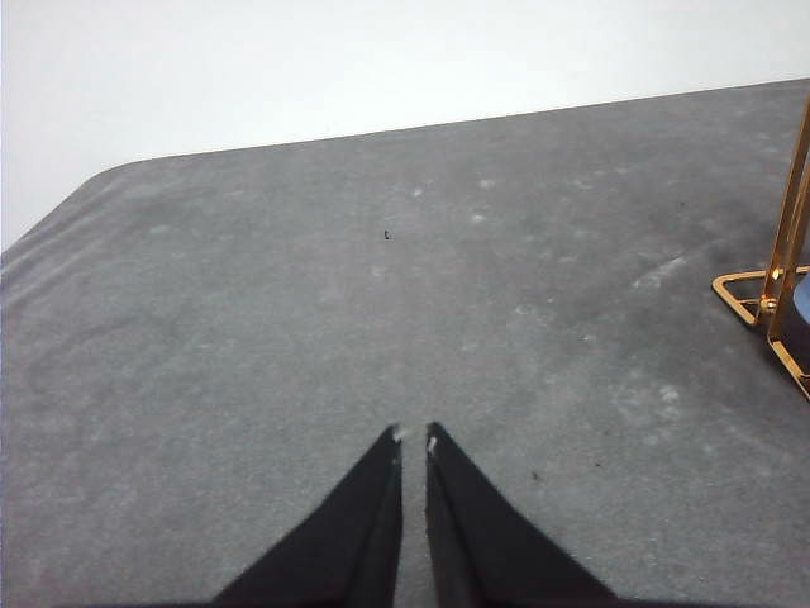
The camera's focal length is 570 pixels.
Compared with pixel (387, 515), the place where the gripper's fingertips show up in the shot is higher.
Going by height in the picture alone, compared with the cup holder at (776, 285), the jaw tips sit lower.
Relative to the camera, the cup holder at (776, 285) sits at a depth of 300 mm.
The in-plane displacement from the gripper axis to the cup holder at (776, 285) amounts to 187 mm right and 25 mm down.
